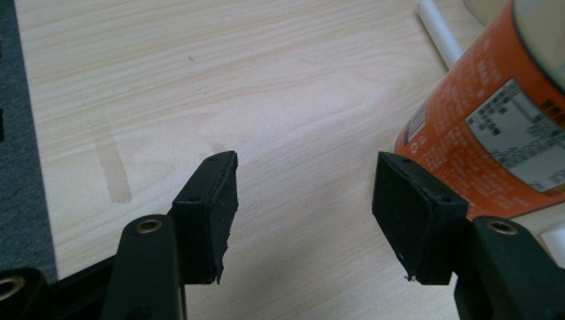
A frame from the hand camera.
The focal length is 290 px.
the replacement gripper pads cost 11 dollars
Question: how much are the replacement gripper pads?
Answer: 11 dollars

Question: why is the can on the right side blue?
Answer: it's not blue, the can on the right is orange.

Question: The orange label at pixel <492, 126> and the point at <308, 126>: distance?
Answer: 9.8 centimetres

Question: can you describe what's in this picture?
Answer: two black gripper fingers are open over a light wood-look table, with an orange can and a thin white stick-like object on the right and a strip of dark floor at the left.

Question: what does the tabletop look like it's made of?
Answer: it looks like pale wood or a wood-grain laminate.

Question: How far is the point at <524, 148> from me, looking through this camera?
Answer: 7.0 centimetres

